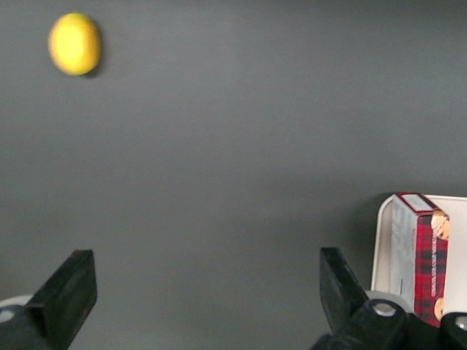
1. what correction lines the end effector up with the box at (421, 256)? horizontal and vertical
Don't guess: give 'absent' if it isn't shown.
229mm right, 139mm down.
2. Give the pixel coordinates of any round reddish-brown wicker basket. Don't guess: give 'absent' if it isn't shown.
absent
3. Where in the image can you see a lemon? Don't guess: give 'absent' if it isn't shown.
(76, 45)
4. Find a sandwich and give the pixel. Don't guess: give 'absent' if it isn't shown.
absent
